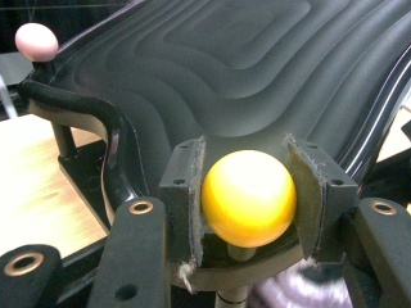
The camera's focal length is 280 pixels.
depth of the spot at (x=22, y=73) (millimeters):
1451
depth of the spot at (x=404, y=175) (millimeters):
181
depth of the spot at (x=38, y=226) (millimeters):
247
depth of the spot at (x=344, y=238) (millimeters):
71
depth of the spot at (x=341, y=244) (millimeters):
73
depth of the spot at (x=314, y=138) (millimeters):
148
